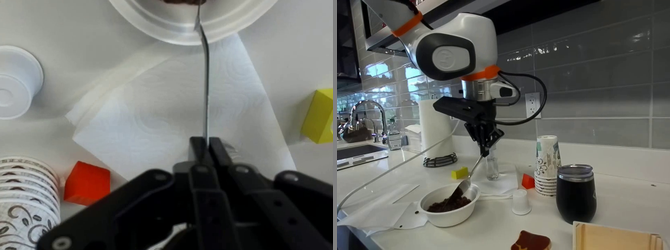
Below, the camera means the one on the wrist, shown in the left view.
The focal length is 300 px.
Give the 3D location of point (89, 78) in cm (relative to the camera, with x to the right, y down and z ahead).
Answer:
(-7.1, -4.2, 26.8)

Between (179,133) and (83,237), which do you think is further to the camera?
(179,133)

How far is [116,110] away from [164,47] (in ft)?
0.237

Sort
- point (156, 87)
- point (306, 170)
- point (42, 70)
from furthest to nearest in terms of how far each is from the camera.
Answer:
point (306, 170), point (156, 87), point (42, 70)

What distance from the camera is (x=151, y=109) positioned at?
29.2 cm

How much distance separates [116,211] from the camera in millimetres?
99

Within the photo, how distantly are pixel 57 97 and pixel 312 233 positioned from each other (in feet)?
0.784

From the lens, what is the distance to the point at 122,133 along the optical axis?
0.291m

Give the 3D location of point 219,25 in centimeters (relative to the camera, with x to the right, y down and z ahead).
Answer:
(4.2, -8.1, 24.4)

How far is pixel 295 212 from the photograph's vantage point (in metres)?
0.096

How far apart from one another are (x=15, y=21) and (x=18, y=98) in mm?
64

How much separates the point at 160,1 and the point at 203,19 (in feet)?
0.126

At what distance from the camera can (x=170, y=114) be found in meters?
0.304

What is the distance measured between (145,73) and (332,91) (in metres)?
0.235

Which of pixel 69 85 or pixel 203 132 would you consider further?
pixel 203 132

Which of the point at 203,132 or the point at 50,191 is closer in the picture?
the point at 50,191

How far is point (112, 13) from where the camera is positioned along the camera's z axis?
243 mm

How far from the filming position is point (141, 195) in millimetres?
107

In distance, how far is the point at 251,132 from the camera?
1.189 feet

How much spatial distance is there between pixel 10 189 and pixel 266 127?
28.3 cm

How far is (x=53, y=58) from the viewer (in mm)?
248

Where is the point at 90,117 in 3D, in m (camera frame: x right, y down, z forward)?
(-0.070, -0.007, 0.269)

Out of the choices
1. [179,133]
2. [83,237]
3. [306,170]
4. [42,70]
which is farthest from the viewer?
[306,170]
